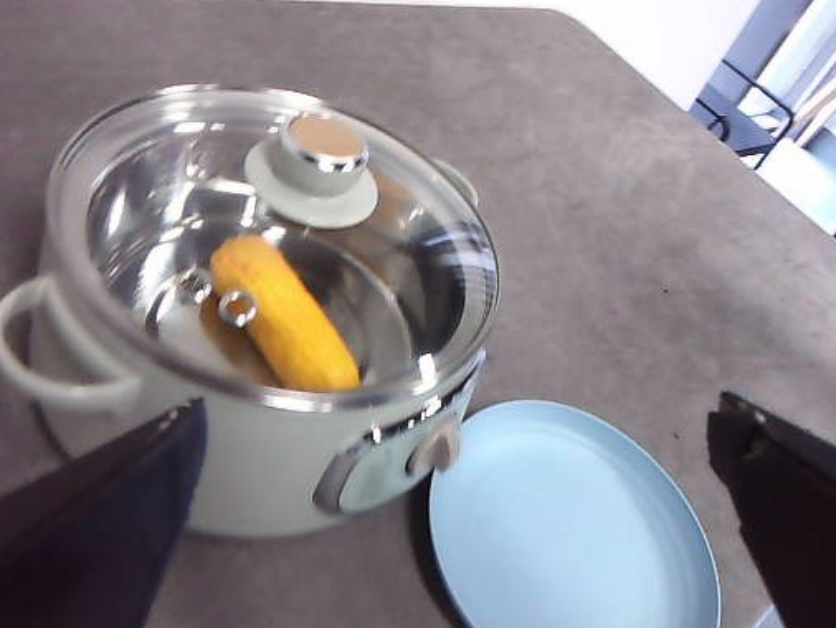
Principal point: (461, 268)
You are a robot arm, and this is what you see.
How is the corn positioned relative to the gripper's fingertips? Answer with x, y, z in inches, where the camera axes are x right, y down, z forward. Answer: (-3.7, 0.4, 11.3)
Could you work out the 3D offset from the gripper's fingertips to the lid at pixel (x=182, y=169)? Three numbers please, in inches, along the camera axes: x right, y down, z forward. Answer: (-6.4, -3.3, 12.1)
